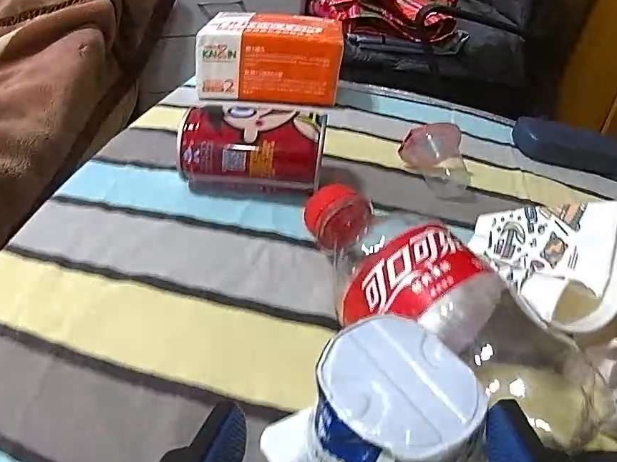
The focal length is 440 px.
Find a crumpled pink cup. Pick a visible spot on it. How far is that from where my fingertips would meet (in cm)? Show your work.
Where the fingertips would meet: at (363, 408), depth ≈ 13.1 cm
Crumpled pink cup: at (432, 144), depth ≈ 28.8 cm
Forward = object depth - fingertip depth = 28.8 - 13.1 = 15.7 cm
Right of the fingertips ≈ 4.7 cm
Down from the fingertips ≈ -13.7 cm
Total distance = sqrt(forward^2 + right^2 + down^2) = sqrt(15.7^2 + 4.7^2 + (-13.7)^2) = 21.4 cm
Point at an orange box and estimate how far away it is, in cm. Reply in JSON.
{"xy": [271, 59], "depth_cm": 32.6}
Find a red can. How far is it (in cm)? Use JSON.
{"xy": [250, 151], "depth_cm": 22.6}
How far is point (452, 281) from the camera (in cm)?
14.5
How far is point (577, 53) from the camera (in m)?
0.807
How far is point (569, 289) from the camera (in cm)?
15.5
